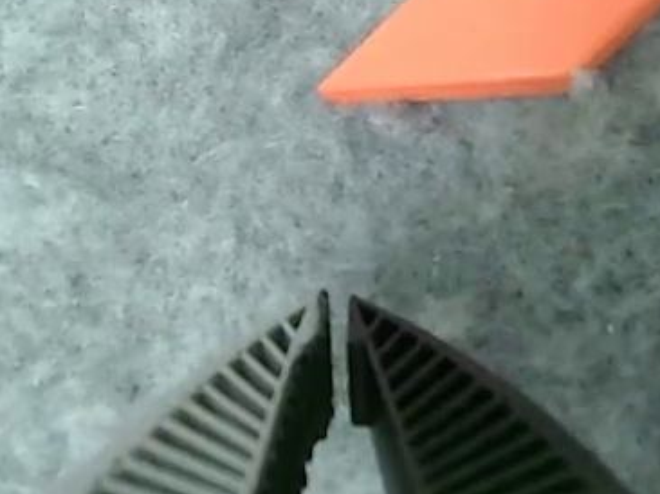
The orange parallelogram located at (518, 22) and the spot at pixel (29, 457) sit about 121 millimetres from each other.
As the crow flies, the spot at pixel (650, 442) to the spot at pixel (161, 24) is 116 millimetres.
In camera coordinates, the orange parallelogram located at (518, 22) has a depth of 128 millimetres.
